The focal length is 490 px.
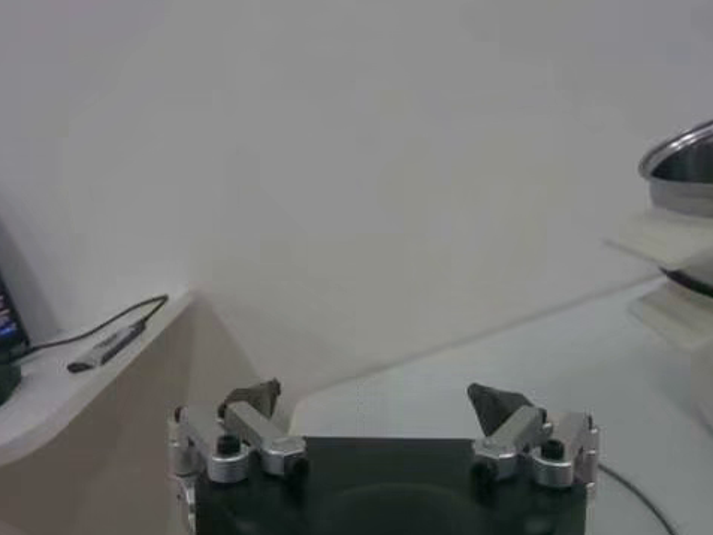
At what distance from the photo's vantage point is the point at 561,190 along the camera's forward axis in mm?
626

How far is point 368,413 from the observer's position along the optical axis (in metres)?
0.60

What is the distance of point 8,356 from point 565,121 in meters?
0.78

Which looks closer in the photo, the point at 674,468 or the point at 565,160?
the point at 674,468

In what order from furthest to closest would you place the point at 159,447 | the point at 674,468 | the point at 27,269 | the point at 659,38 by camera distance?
the point at 159,447, the point at 27,269, the point at 659,38, the point at 674,468

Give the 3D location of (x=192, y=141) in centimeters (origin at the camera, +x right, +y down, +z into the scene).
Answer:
(-20.9, -16.0, 62.4)

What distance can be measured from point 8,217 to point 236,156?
32.6cm

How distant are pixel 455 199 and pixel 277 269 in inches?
9.97

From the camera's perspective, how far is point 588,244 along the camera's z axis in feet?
2.11

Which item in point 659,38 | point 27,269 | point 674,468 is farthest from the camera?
point 27,269

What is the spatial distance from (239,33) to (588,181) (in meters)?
0.47

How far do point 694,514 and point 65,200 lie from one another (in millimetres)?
742

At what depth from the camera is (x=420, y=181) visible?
24.77 inches

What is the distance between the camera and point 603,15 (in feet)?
1.87

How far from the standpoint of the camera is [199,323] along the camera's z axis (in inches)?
27.28

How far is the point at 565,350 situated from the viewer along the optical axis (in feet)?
1.87

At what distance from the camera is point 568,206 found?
2.068 ft

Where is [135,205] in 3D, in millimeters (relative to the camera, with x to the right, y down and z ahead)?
(-292, -82, 648)

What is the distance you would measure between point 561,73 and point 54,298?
732 mm

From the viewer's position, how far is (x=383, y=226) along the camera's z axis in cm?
64.6

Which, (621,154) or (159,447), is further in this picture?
(159,447)

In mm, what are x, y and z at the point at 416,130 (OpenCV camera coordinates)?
(74, -170, 612)

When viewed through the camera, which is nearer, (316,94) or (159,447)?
(316,94)
